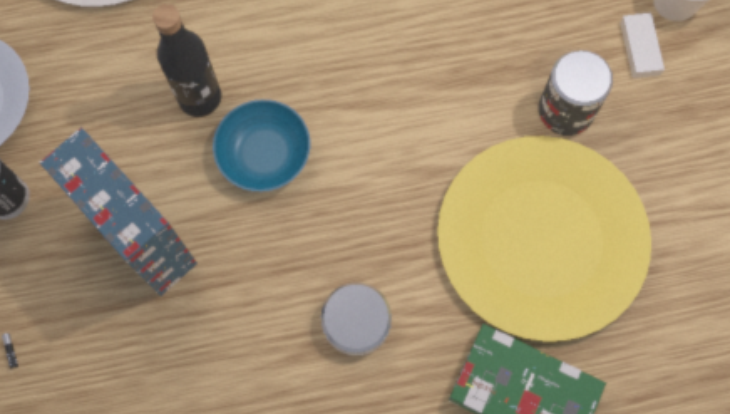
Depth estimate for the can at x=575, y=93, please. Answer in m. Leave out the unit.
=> 1.19
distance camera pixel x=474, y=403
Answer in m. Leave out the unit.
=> 1.15
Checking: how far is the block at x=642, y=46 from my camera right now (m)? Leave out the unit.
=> 1.30
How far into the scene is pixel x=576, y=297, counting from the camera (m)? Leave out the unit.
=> 1.22
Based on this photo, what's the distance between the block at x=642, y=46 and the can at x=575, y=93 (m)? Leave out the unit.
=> 0.18
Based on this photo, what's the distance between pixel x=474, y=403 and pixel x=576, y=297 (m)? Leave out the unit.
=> 0.19
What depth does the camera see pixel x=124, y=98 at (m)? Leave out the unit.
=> 1.31
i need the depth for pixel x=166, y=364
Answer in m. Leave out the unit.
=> 1.20
